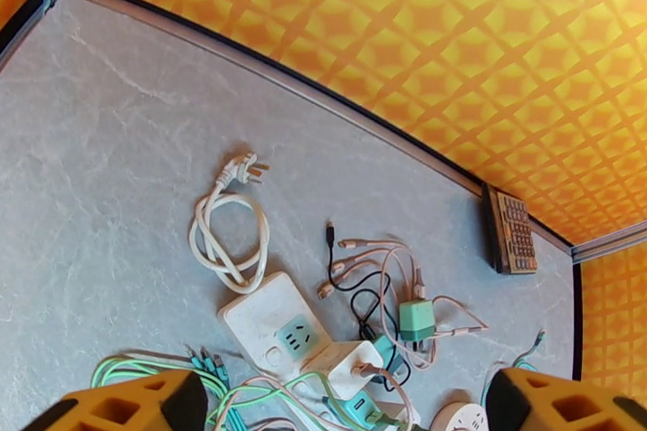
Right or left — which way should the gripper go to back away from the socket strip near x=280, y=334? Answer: Right.
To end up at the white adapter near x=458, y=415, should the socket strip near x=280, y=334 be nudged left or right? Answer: Right.
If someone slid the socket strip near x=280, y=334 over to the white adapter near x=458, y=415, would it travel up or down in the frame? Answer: Down.
